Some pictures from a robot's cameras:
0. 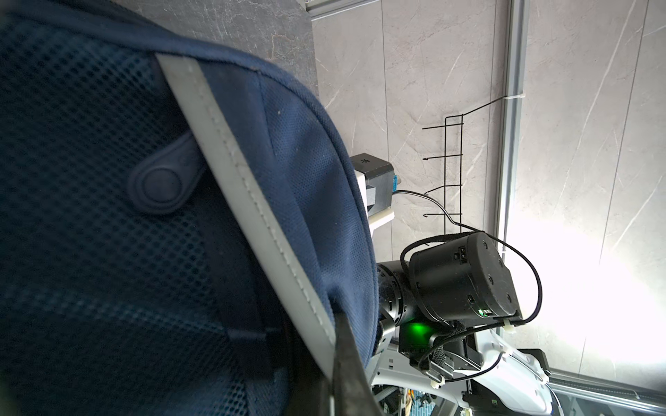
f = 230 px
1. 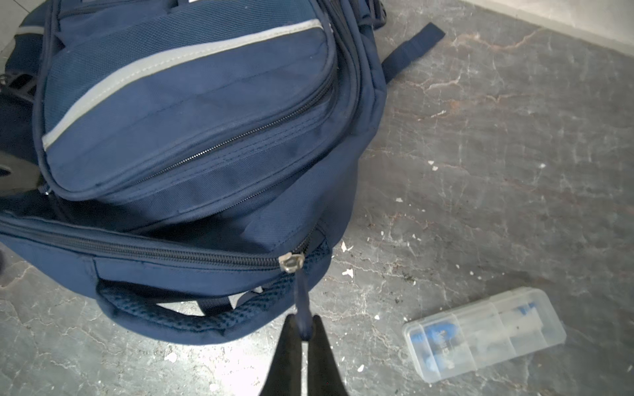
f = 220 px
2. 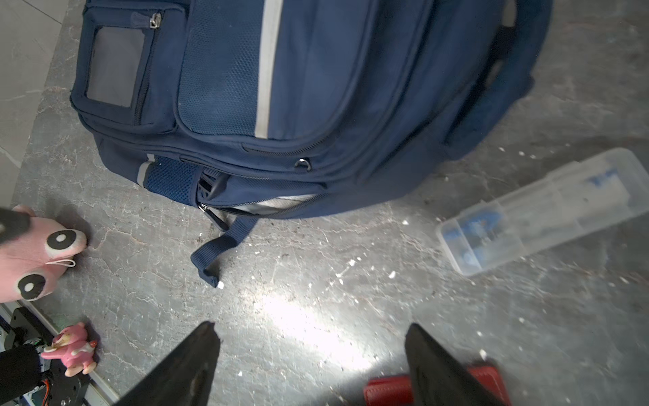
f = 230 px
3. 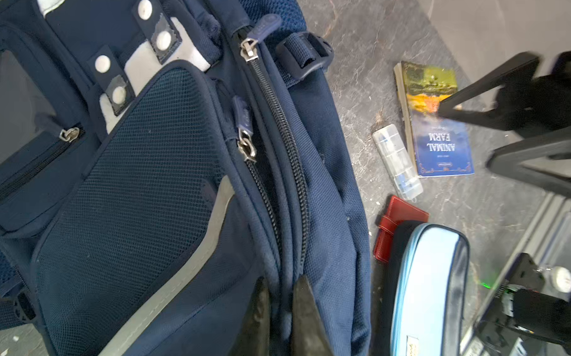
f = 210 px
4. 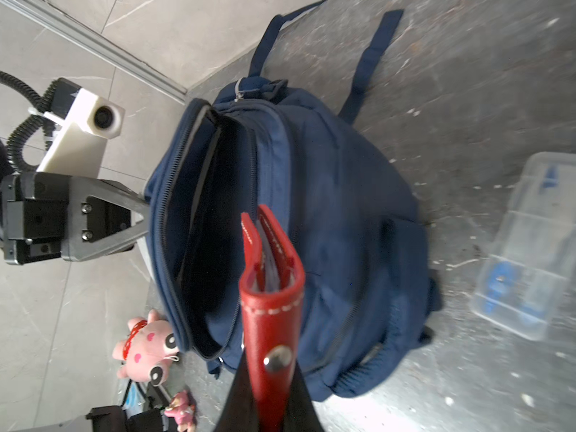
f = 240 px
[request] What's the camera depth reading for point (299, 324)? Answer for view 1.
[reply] 0.080 m
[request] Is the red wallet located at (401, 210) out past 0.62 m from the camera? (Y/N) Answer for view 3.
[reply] N
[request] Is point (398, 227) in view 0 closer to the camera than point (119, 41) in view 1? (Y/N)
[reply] N
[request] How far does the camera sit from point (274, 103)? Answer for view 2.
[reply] 0.151 m
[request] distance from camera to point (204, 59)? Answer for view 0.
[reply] 0.064 m
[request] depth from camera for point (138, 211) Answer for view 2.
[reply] 0.313 m
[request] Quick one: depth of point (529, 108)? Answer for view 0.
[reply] 0.554 m
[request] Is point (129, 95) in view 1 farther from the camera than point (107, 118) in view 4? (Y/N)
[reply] N
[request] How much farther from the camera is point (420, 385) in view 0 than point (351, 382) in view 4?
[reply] 0.200 m
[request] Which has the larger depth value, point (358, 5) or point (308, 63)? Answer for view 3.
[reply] point (358, 5)
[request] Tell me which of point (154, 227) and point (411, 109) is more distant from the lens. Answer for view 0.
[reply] point (411, 109)
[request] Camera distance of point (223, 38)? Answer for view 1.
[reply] 0.147 m
